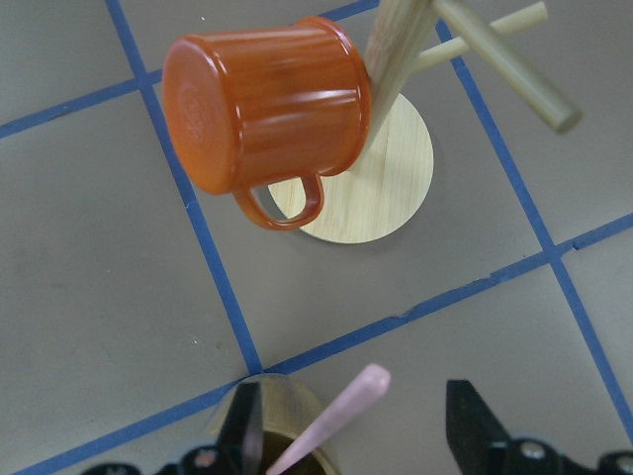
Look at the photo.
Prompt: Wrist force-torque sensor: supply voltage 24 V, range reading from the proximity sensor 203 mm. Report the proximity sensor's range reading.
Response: 203 mm

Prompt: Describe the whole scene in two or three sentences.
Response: An orange mug hangs on a wooden stand with pegs and a round base, on a grey surface marked with a grid of blue lines. Below it is a beige, cup-like container with a pink stick poking out of it. Two dark gripper fingers reach in from the bottom edge of the photo.

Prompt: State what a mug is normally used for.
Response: A mug is normally used for drinking hot drinks such as coffee or tea.

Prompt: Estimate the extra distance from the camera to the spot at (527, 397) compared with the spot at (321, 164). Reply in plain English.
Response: It's 126 mm farther away.

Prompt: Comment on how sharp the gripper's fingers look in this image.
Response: The gripper's fingers look blurry and out of focus.

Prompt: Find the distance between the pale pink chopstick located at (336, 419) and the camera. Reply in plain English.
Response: 149 mm or so.

